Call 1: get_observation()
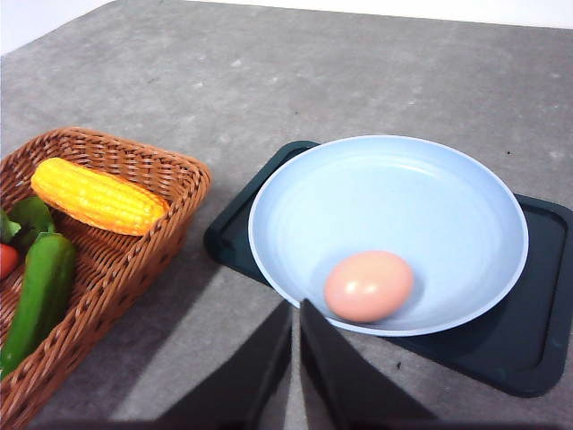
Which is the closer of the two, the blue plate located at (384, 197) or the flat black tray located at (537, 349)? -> flat black tray
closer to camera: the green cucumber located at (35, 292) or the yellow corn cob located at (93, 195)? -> green cucumber
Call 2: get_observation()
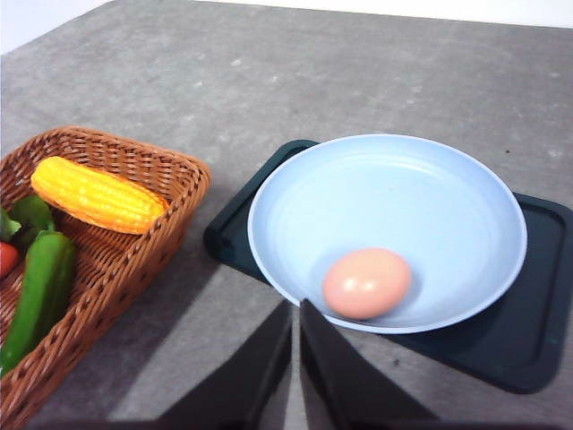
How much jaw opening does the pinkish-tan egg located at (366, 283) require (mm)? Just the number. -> 58
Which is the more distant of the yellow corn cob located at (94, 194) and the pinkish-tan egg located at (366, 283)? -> yellow corn cob
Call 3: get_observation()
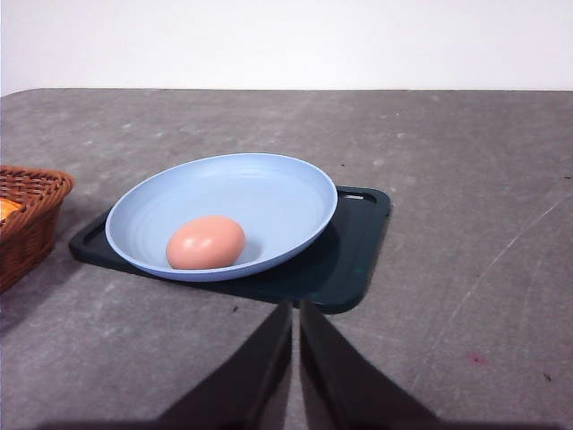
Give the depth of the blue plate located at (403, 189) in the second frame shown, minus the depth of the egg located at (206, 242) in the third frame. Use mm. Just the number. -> 60
